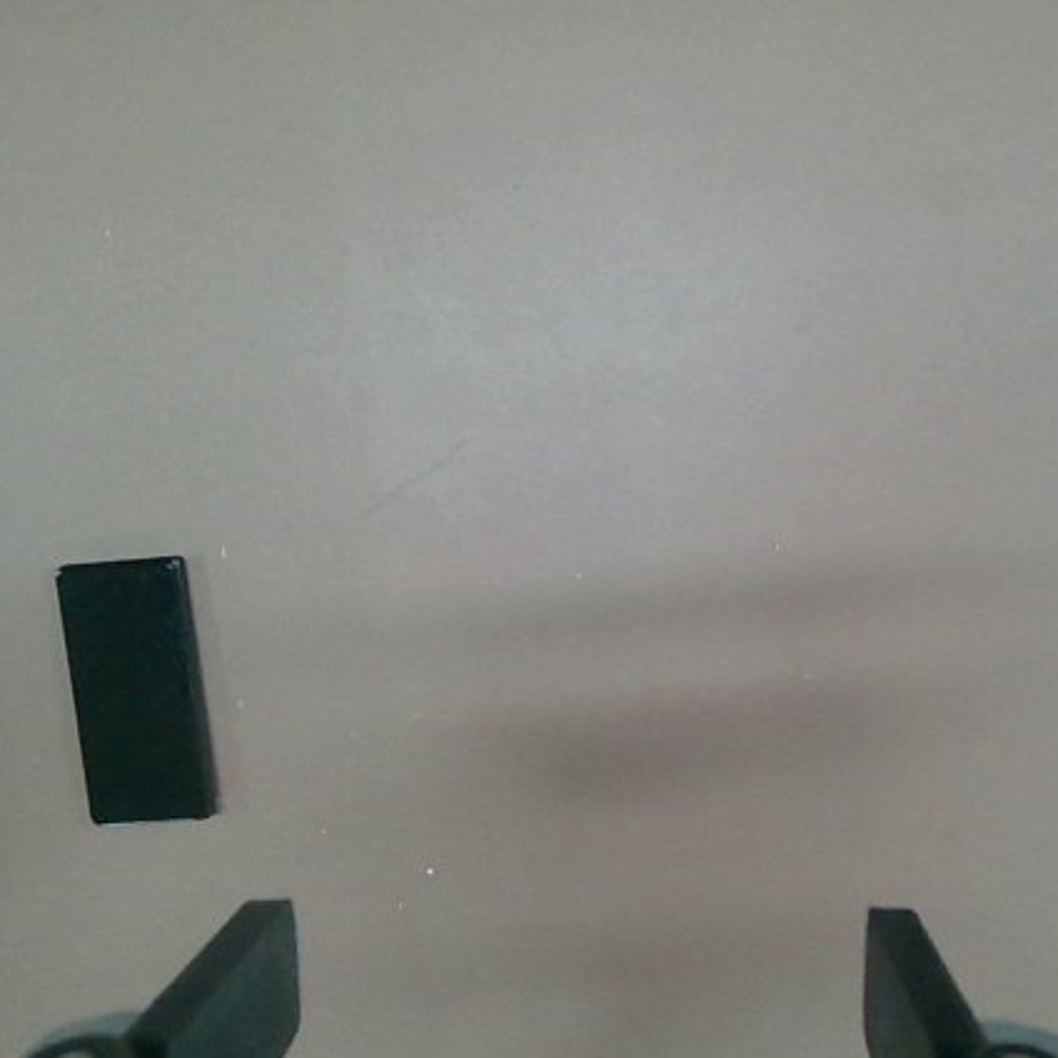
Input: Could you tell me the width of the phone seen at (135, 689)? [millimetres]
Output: 77 mm.
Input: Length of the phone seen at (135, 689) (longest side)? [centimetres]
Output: 15.6 cm.
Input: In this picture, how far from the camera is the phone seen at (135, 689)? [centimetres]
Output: 56.8 cm.
